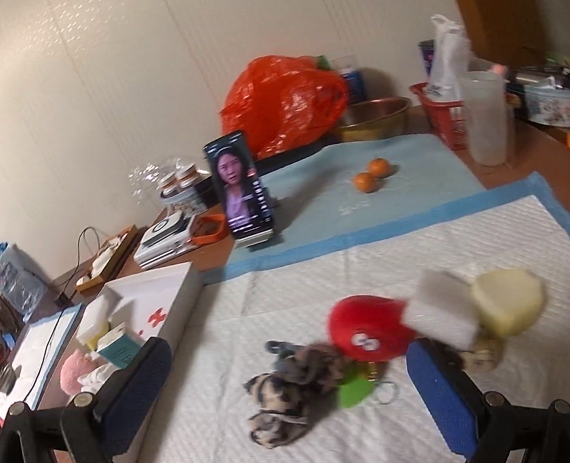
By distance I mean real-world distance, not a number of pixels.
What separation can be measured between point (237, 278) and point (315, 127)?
1.055 feet

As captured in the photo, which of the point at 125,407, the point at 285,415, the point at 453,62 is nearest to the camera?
the point at 125,407

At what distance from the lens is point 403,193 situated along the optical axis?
0.39 m

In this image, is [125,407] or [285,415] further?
[285,415]

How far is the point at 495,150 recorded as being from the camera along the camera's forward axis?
33.0 cm

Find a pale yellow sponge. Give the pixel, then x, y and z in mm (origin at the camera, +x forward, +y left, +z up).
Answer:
[509, 297], at (164, -176, -47)

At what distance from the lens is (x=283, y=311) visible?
30.2cm

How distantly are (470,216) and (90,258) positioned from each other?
143.6 cm

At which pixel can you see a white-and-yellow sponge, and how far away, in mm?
[94,321], 354 mm

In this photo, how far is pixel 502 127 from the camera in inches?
12.00

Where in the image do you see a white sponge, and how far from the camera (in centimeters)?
(444, 316), 14.9 centimeters

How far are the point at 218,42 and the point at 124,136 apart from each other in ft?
1.45

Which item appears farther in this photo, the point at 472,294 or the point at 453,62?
the point at 453,62

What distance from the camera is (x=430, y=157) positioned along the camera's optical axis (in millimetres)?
443

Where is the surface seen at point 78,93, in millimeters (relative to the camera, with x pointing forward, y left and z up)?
(701, 719, 506)

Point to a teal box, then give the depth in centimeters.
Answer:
(120, 350), 25.7 centimeters

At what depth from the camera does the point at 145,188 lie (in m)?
0.83

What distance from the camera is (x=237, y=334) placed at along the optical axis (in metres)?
0.30

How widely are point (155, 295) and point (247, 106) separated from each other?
0.40 m

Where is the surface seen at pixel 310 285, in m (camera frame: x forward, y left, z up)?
(0.318, -0.029, -0.062)

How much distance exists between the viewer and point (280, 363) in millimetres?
190

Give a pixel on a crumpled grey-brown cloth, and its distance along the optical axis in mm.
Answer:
[291, 389], 183 mm

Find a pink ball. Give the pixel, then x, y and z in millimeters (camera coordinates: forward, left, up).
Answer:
(75, 370), at (296, 318, -199)
